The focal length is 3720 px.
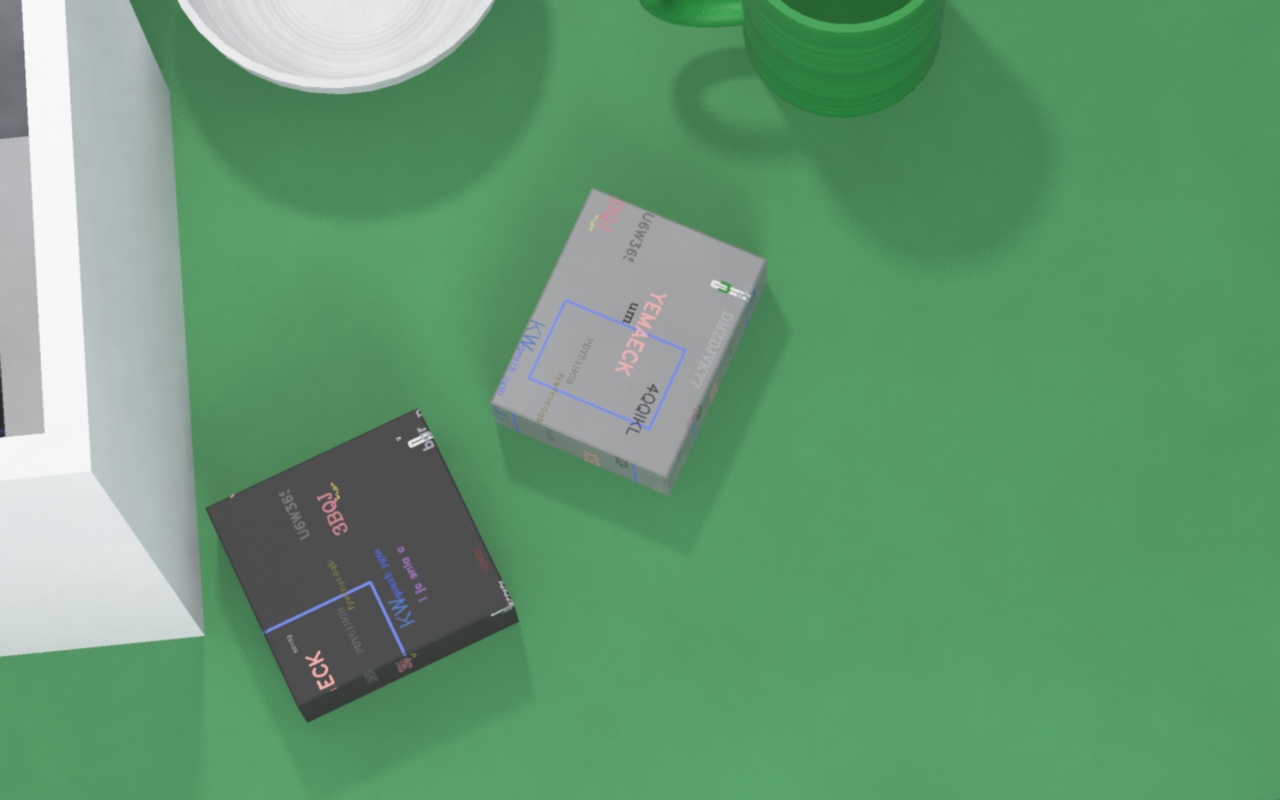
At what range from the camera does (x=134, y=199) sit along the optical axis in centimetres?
121.2

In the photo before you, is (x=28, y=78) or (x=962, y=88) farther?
(x=962, y=88)

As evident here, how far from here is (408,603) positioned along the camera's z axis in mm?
1246

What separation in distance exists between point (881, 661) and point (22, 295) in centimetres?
32.8

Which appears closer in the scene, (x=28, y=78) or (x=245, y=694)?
(x=28, y=78)

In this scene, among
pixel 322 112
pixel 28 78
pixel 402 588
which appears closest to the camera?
pixel 28 78

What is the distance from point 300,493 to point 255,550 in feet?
0.081

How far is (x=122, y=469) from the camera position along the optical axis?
1.126 m

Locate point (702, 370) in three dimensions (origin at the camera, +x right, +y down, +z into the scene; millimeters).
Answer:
(21, -10, 1269)

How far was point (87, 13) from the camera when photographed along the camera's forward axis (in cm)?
114.9

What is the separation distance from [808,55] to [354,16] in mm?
173

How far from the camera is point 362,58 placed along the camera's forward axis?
1.325 meters

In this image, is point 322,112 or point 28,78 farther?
point 322,112

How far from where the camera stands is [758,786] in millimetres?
1255

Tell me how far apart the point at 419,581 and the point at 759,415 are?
13.5cm

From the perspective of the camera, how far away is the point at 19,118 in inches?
51.49

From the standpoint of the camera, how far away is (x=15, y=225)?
131.6cm

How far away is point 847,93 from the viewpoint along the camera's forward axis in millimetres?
1296

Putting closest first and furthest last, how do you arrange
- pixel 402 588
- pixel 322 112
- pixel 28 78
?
pixel 28 78, pixel 402 588, pixel 322 112

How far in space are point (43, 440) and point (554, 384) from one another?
0.811 ft

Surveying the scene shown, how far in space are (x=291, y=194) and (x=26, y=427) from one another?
0.124 m

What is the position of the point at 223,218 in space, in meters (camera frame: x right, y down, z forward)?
(-0.148, -0.064, 1.317)

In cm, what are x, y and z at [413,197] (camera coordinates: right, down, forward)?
(-8.0, -7.2, 131.7)
